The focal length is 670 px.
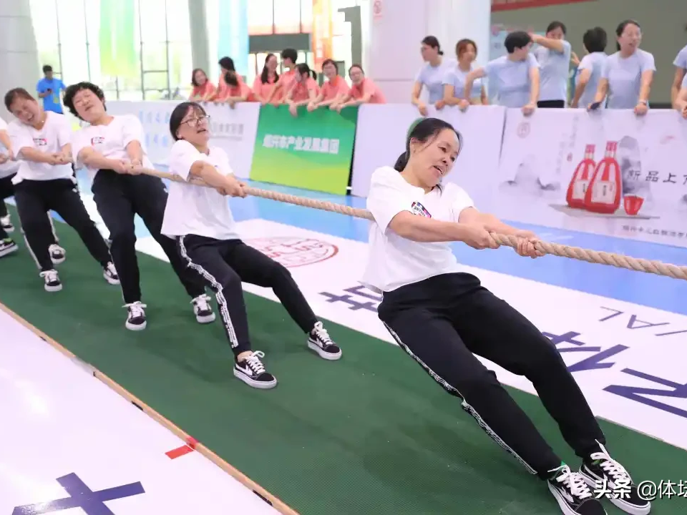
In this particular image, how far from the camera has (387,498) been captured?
2.14m

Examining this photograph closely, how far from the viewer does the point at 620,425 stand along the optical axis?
8.46ft

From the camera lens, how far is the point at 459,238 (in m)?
2.11

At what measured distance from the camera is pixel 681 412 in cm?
267

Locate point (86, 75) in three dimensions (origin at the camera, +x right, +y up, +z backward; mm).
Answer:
(-7311, 5176, -19047)

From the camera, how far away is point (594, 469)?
212cm

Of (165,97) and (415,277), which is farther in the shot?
(165,97)

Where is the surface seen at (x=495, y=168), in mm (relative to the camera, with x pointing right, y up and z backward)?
(1393, 816, -6130)

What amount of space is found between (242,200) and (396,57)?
8.74 feet

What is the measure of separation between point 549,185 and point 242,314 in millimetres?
3619

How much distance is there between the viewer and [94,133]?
400 cm

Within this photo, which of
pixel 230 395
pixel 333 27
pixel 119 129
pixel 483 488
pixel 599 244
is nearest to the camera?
pixel 483 488

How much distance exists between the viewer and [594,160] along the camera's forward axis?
5457 mm

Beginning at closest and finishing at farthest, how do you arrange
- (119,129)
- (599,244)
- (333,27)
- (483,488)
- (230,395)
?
(483,488), (230,395), (119,129), (599,244), (333,27)

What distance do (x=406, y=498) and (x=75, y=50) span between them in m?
19.1

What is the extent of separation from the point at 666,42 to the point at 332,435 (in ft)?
47.1

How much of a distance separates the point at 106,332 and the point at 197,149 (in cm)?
116

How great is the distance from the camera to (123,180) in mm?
3948

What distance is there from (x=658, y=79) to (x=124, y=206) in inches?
554

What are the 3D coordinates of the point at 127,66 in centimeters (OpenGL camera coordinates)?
(-539, 477, -1668)

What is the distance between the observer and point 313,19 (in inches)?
652

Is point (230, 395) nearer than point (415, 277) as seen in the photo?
No

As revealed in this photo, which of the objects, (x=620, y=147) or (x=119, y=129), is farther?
(x=620, y=147)
